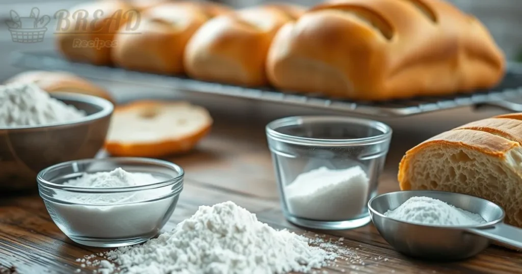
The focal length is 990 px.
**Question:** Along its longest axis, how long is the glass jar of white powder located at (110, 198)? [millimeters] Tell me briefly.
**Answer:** 84 millimetres or so.

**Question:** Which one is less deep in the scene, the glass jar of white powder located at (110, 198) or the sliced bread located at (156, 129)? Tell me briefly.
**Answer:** Looks like the glass jar of white powder.

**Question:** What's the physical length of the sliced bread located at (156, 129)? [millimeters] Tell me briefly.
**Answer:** Probably 87 millimetres.

